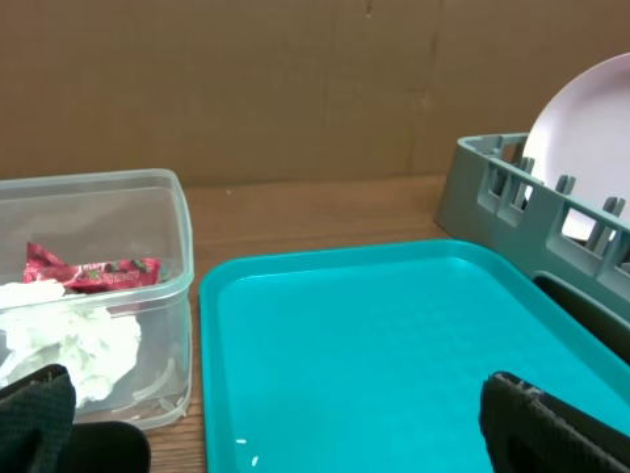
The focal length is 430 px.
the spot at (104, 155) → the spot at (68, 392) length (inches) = 21.0
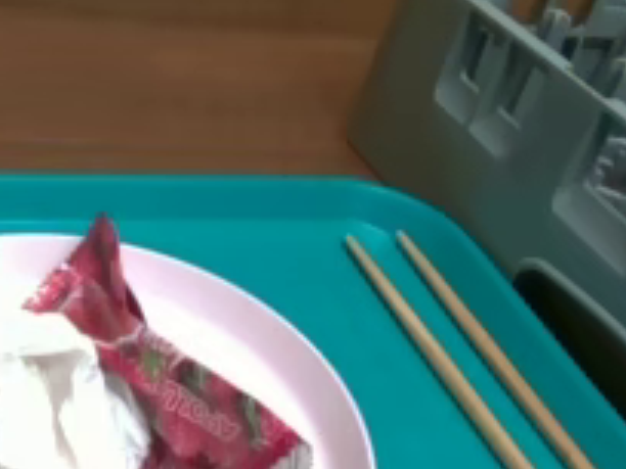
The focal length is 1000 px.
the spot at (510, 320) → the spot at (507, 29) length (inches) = 5.1
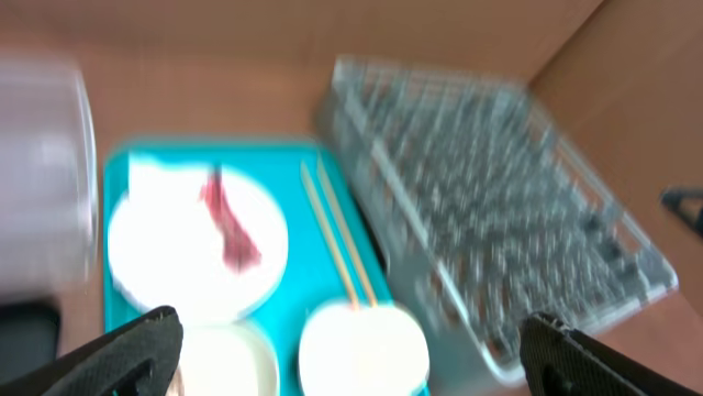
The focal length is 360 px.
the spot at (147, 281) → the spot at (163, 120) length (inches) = 9.7
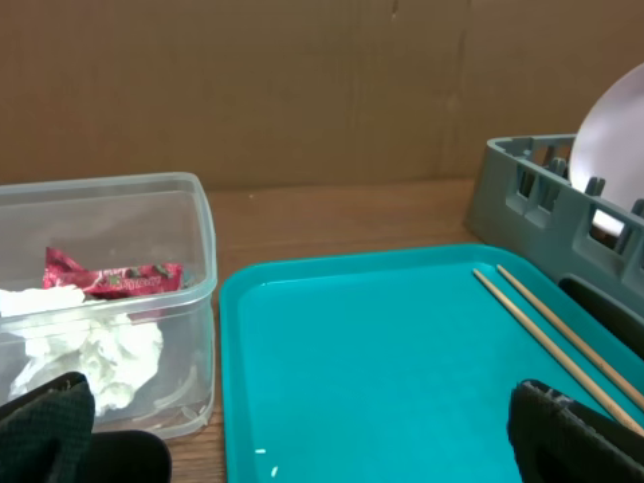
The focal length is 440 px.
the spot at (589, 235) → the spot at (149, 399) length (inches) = 14.5
